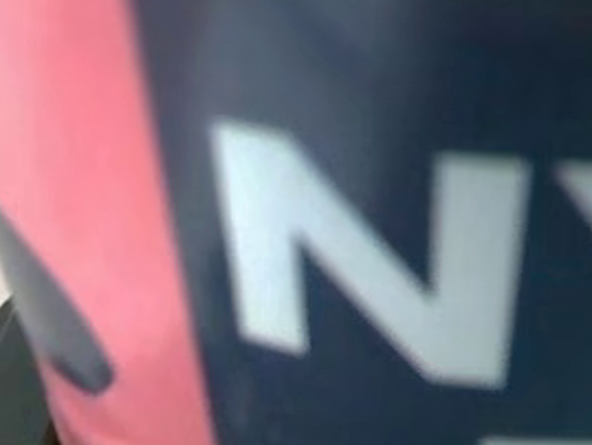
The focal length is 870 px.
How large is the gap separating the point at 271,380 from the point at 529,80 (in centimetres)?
2.4

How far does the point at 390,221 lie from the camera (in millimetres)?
43

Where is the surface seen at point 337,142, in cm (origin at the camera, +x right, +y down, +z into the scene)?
(0.2, -0.4, 4.1)

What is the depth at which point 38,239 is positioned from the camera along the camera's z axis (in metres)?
0.055

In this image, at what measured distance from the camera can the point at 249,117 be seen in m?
0.042

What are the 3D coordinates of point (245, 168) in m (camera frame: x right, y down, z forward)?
(-0.002, -0.003, 0.044)

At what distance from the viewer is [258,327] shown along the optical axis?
50 millimetres

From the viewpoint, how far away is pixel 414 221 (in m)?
0.043

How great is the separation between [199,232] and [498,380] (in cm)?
1.8

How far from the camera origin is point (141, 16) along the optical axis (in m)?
0.042

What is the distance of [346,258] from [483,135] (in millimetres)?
10

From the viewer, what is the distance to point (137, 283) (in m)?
0.052

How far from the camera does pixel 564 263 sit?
4.2 cm

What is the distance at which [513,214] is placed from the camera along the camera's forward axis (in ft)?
0.135

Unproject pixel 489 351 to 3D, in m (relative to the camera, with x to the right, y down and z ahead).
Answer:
(0.010, 0.007, 0.046)

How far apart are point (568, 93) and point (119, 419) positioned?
3.8 cm

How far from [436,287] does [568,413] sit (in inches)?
0.43

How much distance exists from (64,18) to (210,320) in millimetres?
19
